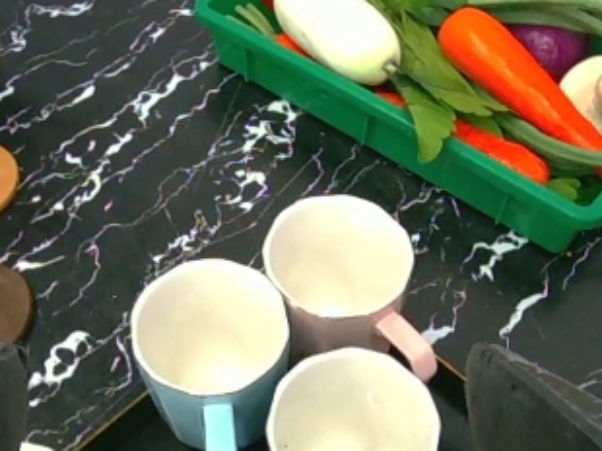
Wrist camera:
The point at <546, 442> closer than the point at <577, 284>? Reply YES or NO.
YES
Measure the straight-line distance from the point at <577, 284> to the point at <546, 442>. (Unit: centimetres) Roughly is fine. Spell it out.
Forty-seven centimetres
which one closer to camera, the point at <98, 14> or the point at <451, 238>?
The point at <451, 238>
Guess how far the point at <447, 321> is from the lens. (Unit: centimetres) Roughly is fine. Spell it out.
Fifty-three centimetres
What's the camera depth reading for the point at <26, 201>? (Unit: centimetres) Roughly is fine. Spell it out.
Fifty-nine centimetres
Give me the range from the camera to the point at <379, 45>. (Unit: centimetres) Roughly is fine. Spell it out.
Fifty-nine centimetres
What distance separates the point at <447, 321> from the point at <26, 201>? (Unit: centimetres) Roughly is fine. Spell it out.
Thirty-four centimetres
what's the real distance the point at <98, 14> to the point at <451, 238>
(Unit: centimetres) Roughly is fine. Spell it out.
Forty-one centimetres
